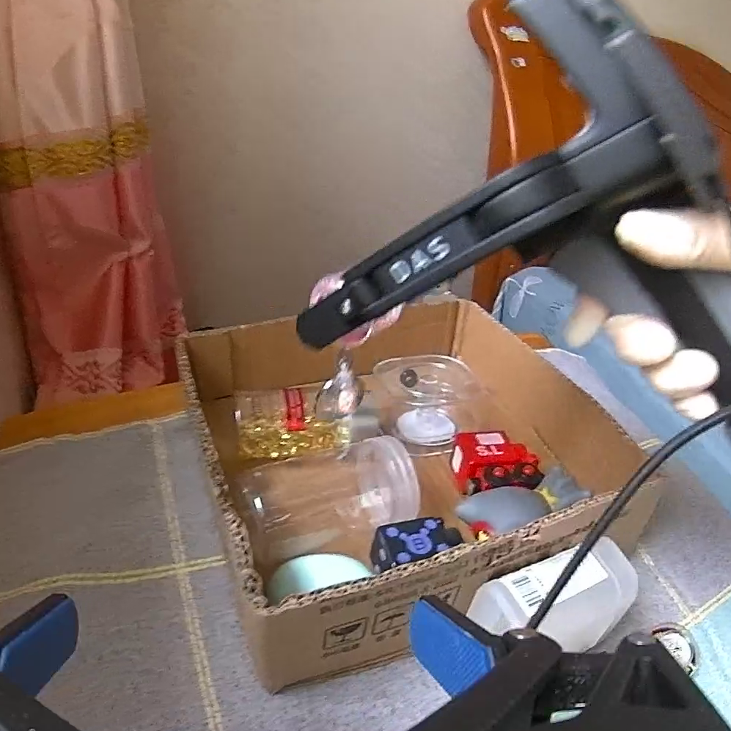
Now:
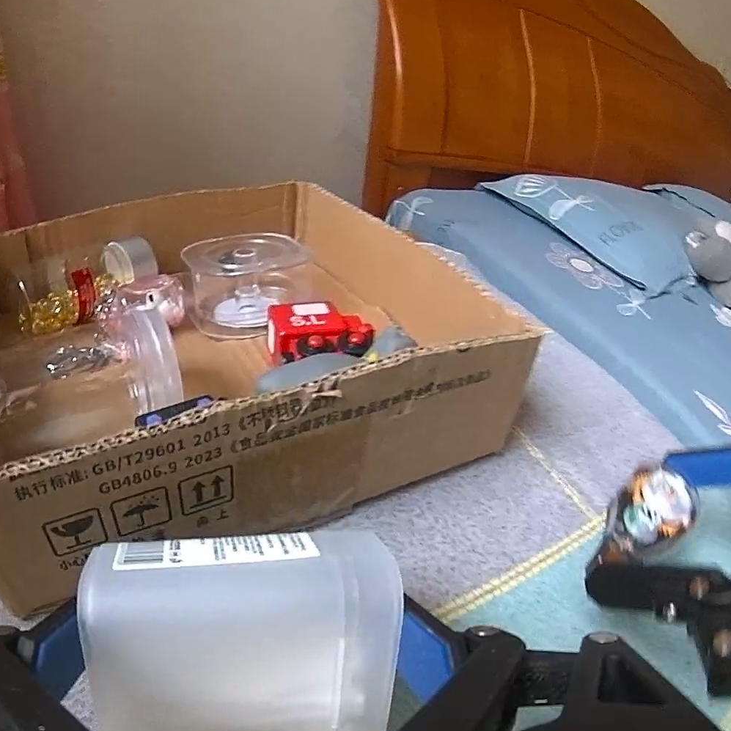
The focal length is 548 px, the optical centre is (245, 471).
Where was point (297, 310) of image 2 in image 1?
[480, 439]
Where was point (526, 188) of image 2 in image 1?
hidden
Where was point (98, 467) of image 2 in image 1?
[381, 591]
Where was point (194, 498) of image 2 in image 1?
hidden
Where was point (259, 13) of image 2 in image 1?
[382, 85]
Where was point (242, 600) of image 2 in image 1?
hidden
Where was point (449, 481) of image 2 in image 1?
hidden
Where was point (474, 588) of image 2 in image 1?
hidden
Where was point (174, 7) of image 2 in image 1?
[302, 76]
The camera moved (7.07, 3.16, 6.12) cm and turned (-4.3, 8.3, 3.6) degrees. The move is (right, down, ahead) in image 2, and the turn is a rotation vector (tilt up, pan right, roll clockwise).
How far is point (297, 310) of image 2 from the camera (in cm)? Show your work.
Match in image 1: (480, 439)
Lens distortion: too large to triangulate
Depth by eye ≈ 27.6 cm
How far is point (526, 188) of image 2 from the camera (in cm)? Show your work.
Match in image 1: hidden, so can't triangulate
Depth by eye ≈ 85.7 cm
